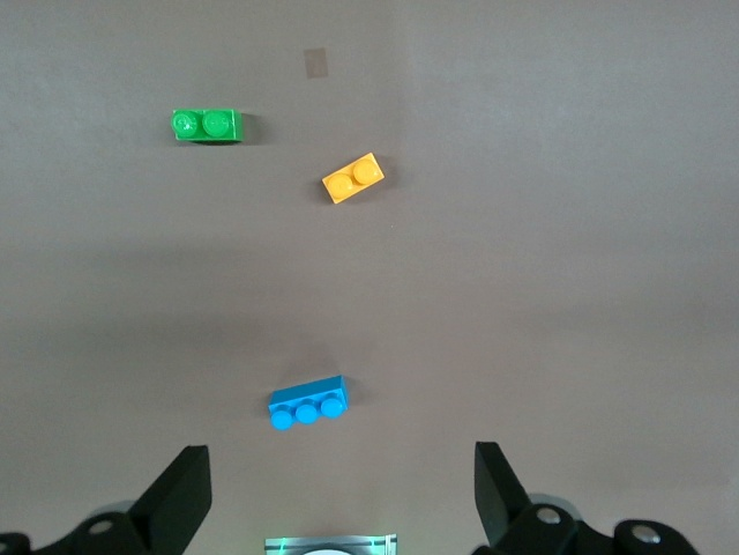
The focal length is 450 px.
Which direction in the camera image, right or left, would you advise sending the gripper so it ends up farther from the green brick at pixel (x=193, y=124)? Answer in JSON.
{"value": "right"}
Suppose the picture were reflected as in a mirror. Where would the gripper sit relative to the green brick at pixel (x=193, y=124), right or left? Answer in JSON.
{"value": "left"}
